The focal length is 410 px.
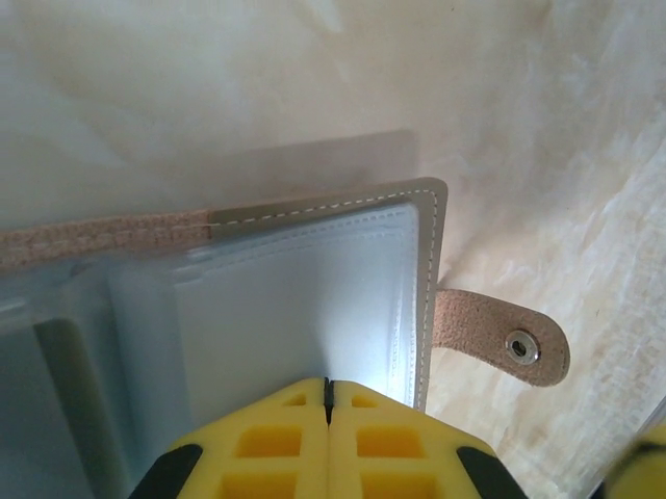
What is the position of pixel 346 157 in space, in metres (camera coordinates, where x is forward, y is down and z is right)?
(0.097, -0.023, 0.005)

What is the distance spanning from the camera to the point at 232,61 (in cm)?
7.5

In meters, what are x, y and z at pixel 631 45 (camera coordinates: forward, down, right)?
(0.168, -0.086, 0.126)

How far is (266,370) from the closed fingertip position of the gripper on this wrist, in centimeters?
1.7

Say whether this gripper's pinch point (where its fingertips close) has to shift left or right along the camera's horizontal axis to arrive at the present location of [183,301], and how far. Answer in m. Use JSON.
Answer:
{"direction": "left", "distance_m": 0.026}

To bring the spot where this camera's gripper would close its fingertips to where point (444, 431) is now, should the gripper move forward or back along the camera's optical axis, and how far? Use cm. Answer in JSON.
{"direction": "back", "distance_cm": 2.6}

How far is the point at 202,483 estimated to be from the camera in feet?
0.176

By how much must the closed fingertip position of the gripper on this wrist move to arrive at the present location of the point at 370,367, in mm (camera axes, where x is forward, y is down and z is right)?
(13, -4, 11)

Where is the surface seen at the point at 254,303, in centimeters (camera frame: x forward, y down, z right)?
(8.2, 1.0, -1.4)

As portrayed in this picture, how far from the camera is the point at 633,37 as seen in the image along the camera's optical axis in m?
0.167

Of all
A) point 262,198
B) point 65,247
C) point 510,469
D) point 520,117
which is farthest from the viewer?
point 510,469

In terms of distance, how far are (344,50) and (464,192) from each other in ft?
0.200

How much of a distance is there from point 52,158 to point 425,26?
87 millimetres

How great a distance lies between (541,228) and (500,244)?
29 millimetres

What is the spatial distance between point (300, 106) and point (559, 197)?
12.9 centimetres

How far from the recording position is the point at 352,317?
9.8 centimetres

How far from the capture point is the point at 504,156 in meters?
0.135

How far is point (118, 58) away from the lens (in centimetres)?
6.5

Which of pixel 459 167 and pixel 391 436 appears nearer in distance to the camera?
pixel 391 436

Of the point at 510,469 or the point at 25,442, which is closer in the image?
the point at 25,442

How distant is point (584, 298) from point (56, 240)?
23.6 centimetres

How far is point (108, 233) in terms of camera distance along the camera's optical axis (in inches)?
2.72

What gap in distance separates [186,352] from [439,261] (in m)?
0.078

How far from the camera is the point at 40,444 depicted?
0.067 m

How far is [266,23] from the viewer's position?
0.253 feet

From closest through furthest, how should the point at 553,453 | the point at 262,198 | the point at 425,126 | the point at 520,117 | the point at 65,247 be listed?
the point at 65,247
the point at 262,198
the point at 425,126
the point at 520,117
the point at 553,453

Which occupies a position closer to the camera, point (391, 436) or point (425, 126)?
point (391, 436)
